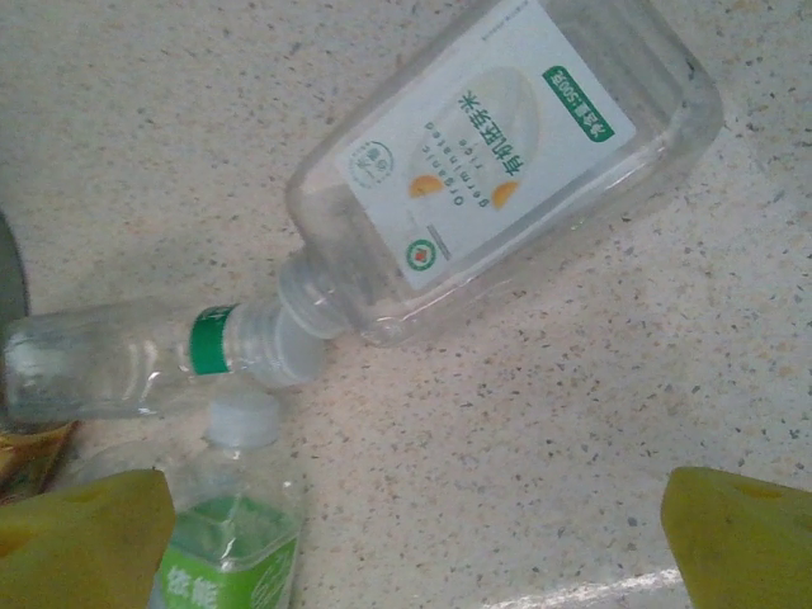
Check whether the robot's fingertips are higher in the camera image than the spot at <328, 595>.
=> Yes.
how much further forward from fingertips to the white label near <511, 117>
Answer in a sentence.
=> The along-axis distance from the fingertips to the white label near <511, 117> works out to 4.1in.
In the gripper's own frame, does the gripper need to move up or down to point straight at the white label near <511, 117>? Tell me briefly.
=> It's up.
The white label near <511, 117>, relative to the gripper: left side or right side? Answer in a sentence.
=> Horizontally, the white label near <511, 117> is offset from the gripper to the right.
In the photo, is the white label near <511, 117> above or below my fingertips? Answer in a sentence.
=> The white label near <511, 117> appears above the fingertips in the photo.
